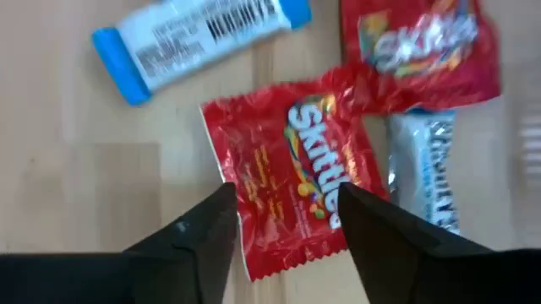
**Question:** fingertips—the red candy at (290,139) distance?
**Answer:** Distance is 27 millimetres.

